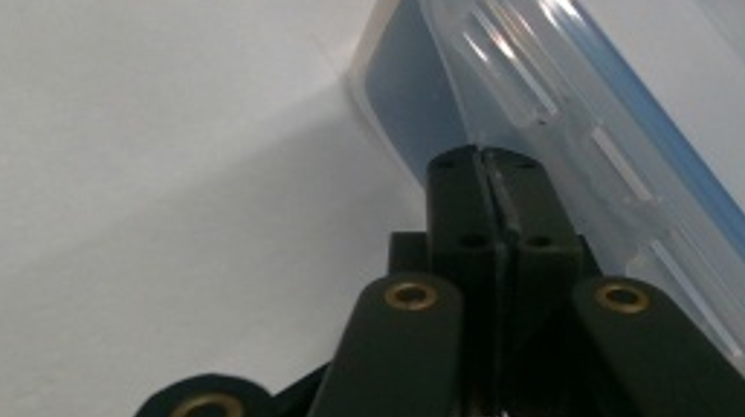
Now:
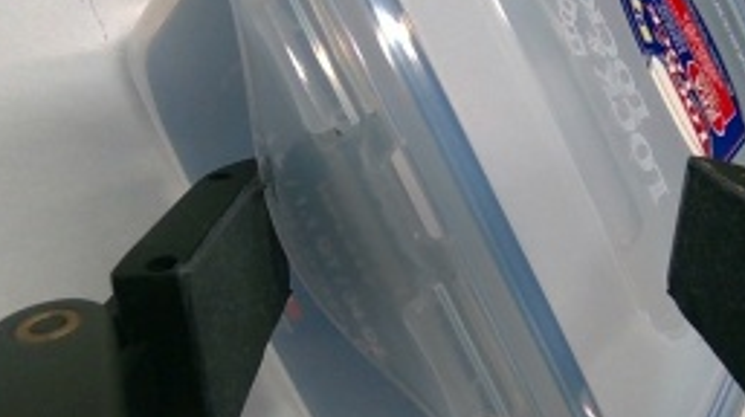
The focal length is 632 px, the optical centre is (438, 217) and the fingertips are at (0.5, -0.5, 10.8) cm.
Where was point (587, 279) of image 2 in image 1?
out of view
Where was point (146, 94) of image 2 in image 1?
[371, 116]
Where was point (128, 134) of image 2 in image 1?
[366, 152]
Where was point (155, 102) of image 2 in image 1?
[379, 122]
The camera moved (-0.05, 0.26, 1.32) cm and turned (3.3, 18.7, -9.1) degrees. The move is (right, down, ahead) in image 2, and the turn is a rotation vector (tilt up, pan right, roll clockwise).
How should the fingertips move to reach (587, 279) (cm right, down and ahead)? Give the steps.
In image 1: out of view, so can't triangulate
Depth by eye ≈ 10.4 cm
Right of the camera = (x - centre x) × depth / focal length = (587 - 438) × 10.4 / 632 = 2.5 cm
Down from the camera = (y - centre y) × depth / focal length = (279 - 217) × 10.4 / 632 = 1.0 cm
From the fingertips = (right, down, depth) - fingertips = (2.5, 1.0, 10.4) - (0.5, -0.5, 10.8) = (2.0, 1.5, -0.4) cm
Between the fingers? maybe
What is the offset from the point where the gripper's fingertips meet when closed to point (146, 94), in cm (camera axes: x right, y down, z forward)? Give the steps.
In image 1: (371, 116)
Lens distortion: small, but the parallax is too slight for a reliable depth
Depth by eye ≈ 12.2 cm
Right of the camera = (x - centre x) × depth / focal length = (146 - 438) × 12.2 / 632 = -5.6 cm
Down from the camera = (y - centre y) × depth / focal length = (94 - 217) × 12.2 / 632 = -2.4 cm
From the fingertips = (right, down, depth) - fingertips = (-5.6, -2.4, 12.2) - (0.5, -0.5, 10.8) = (-6.1, -1.9, 1.4) cm
Between the fingers? no
